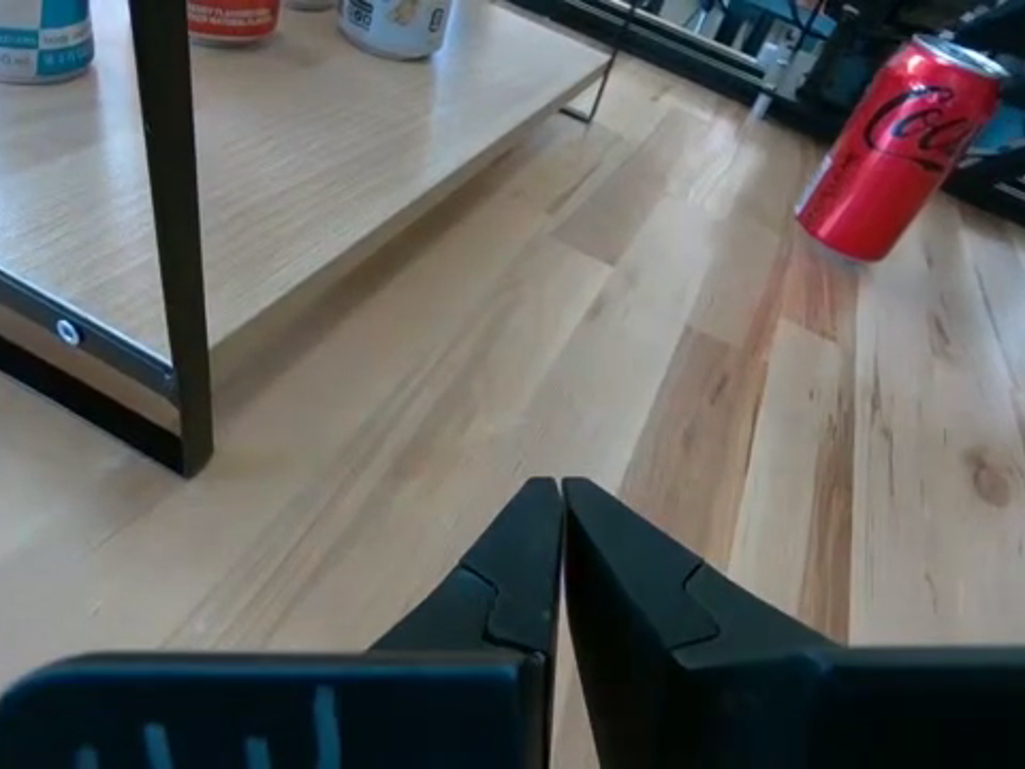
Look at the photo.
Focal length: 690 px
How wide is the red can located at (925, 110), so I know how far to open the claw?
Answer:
2.4 inches
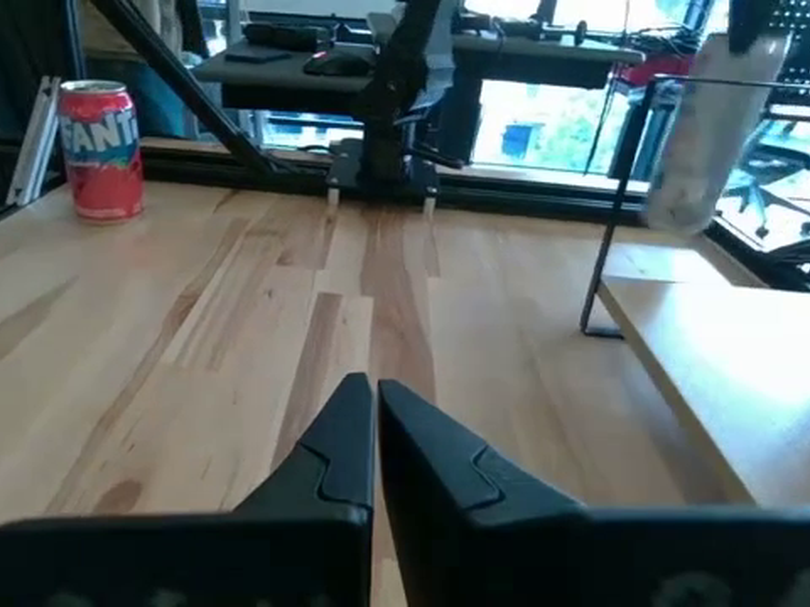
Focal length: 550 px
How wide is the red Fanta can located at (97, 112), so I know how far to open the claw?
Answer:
2.4 inches
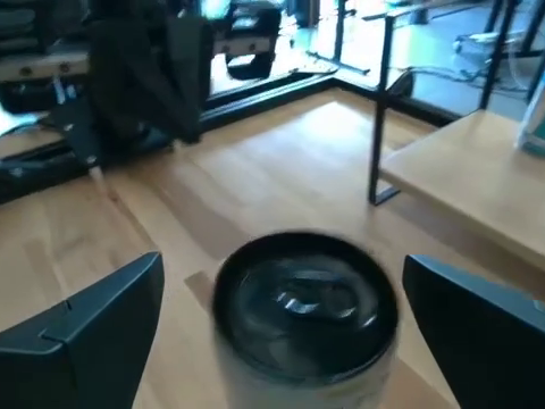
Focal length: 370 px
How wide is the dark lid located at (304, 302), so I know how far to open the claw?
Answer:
2.0 inches
